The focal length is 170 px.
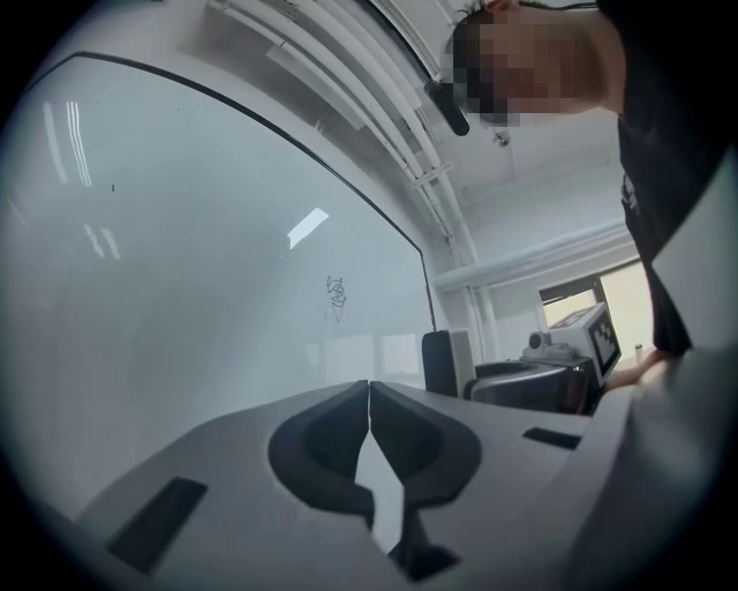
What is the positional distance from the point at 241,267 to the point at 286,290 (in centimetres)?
6.0

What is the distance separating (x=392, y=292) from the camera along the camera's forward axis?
427 mm

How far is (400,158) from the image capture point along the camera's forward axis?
1.206m

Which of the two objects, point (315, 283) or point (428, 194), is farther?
point (428, 194)

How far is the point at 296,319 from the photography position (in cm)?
20.9

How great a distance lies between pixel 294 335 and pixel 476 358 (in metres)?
2.221

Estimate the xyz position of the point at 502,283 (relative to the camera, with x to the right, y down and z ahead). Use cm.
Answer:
(169.8, -16.0, 191.5)

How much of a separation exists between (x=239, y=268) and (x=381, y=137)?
1.434m

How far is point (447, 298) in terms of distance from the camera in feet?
7.290

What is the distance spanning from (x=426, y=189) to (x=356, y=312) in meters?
1.771

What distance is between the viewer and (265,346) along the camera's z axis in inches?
6.67

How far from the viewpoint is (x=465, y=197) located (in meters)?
2.166

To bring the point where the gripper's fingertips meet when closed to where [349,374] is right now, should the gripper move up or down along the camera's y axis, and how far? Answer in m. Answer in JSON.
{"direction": "down", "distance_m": 0.068}

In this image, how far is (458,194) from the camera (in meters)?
2.084

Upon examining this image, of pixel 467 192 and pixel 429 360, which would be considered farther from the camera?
pixel 467 192

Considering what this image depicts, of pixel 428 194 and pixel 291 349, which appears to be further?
pixel 428 194

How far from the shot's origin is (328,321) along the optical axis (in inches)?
9.74

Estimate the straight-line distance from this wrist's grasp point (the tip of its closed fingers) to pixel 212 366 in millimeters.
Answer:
154

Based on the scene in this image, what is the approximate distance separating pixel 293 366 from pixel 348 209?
0.333m

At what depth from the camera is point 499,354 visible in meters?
1.736

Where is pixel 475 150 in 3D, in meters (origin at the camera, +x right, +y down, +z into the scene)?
(1.278, -1.753, 1.539)

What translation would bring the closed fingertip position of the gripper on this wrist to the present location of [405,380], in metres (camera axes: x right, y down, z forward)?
(0.074, 0.140, 0.260)

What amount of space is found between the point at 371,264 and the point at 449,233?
2.225 m

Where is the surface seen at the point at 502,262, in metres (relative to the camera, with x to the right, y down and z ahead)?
(1.336, -0.336, 1.492)

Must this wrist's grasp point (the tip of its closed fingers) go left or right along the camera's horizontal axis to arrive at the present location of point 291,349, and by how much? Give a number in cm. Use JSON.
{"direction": "left", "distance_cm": 10.1}

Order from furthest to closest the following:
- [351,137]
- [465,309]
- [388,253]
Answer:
[465,309], [351,137], [388,253]

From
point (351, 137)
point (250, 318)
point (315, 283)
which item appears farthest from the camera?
point (351, 137)
